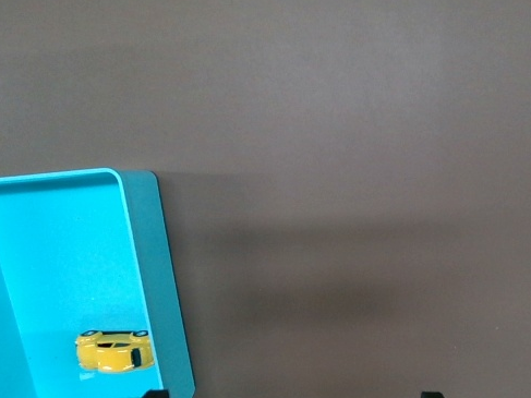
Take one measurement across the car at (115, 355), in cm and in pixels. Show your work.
Physical span ≈ 5.0 cm
Endpoints: (115, 332), (115, 372)
Apparent span = 372 - 332 = 40 px
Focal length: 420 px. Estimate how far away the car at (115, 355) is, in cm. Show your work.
Depth = focal length × physical span / apparent span = 420 × 5.0 / 40 = 52.5 cm
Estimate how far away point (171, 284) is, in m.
0.51
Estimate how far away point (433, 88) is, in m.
0.47
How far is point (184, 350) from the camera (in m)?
0.53
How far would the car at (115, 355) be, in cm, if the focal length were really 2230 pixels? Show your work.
Depth = focal length × physical span / apparent span = 2230 × 5.0 / 40 = 278.8 cm
